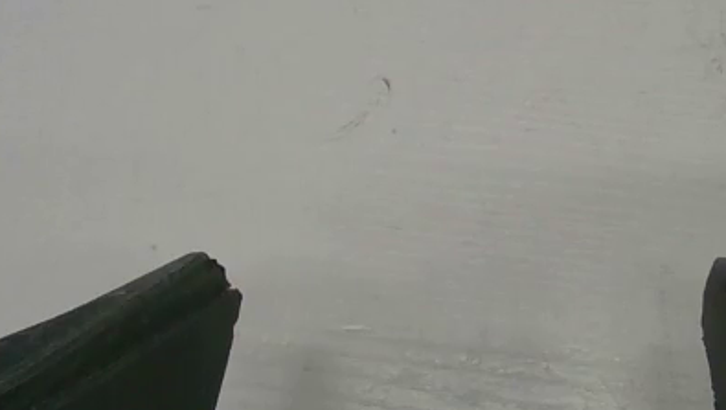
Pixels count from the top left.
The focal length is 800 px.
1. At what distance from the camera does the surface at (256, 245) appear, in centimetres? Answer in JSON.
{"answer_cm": 20.6}
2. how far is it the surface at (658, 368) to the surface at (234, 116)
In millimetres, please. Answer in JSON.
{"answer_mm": 128}
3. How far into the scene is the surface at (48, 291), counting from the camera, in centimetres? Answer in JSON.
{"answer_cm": 21.0}
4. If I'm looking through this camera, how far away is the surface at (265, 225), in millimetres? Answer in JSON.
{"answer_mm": 208}
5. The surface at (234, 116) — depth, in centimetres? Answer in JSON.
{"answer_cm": 22.3}
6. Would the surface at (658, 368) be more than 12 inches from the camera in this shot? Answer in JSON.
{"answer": false}
